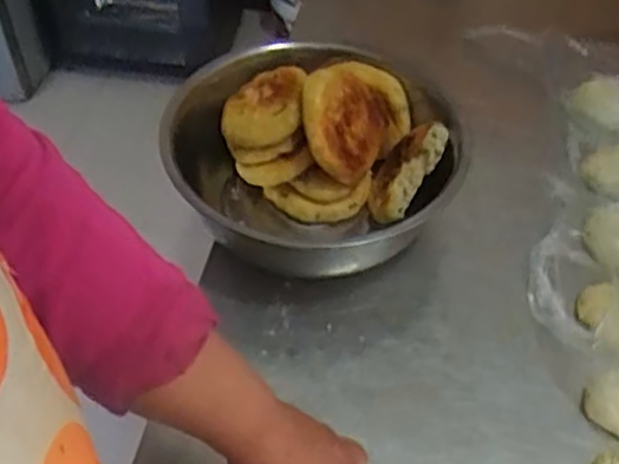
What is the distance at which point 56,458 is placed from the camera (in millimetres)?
255

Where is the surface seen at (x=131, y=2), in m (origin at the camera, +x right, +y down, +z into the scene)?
(-0.504, -0.649, 2.098)

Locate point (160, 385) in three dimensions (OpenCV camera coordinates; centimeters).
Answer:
(-8.8, 9.1, 43.5)

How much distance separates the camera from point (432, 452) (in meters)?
0.603

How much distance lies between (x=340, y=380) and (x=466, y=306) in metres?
0.151

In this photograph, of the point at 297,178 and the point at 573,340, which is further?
the point at 297,178

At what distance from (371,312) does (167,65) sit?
1.630 meters

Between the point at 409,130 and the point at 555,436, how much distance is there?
350mm

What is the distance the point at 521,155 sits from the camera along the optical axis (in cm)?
89.0

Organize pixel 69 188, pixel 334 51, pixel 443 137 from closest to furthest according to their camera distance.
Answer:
pixel 69 188
pixel 443 137
pixel 334 51

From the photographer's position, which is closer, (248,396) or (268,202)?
(248,396)

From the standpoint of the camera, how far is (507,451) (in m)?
0.603

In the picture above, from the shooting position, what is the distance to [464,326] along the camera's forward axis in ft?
2.260

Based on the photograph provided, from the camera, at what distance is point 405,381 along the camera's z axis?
2.138 feet

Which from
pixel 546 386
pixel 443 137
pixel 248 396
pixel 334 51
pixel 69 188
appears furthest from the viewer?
pixel 334 51

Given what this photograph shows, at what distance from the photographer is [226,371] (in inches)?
18.04

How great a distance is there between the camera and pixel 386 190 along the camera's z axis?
2.469 ft

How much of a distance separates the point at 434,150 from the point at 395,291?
0.468 feet

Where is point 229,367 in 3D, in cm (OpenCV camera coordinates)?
(-5.0, 8.5, 46.2)

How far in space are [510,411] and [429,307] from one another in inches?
5.04

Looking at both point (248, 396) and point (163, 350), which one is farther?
point (248, 396)

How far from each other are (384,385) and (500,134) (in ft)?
1.313

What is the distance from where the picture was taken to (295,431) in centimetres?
51.8
